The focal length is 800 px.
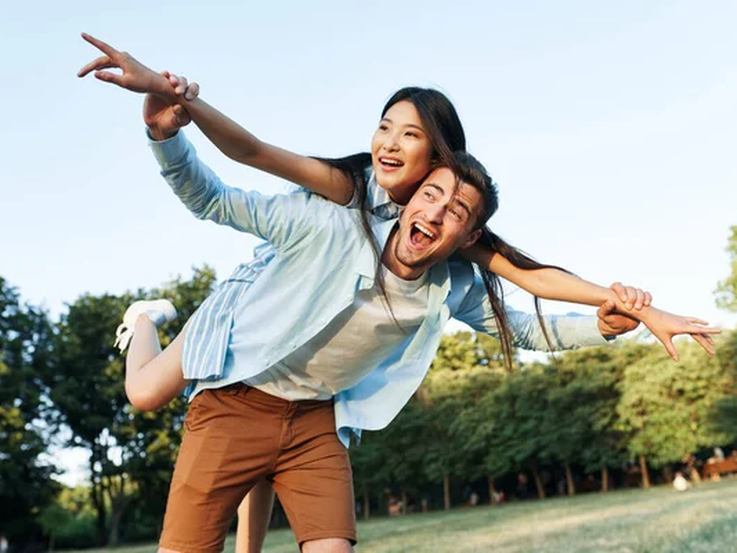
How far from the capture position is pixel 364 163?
3280 millimetres

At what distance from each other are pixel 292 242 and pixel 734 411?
1135 inches

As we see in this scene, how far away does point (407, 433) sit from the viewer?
35.0 meters

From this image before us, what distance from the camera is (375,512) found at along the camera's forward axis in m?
41.2

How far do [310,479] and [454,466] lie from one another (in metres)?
32.4

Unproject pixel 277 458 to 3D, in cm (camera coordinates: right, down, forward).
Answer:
(-36, 72, 317)

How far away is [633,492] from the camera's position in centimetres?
2558

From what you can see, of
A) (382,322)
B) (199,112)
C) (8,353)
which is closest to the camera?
(199,112)

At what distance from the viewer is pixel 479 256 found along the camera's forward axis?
3410 mm

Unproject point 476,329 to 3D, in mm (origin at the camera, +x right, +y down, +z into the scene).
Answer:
(491, 242, 3651)

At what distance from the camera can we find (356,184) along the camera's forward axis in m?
3.18

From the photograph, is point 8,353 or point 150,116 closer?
point 150,116

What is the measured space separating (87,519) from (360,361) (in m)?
39.0

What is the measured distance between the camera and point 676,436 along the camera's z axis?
96.0 feet

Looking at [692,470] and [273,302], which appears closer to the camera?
[273,302]

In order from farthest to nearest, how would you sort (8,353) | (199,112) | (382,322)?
1. (8,353)
2. (382,322)
3. (199,112)

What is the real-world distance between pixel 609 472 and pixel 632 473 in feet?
7.40

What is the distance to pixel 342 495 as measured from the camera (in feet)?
10.4

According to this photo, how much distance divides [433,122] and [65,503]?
1787 inches

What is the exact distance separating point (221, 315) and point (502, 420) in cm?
3124

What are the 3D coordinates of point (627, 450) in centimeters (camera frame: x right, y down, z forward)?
(1008, 677, 3142)

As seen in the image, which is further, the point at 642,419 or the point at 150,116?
the point at 642,419

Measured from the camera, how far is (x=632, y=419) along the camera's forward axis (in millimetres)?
29595
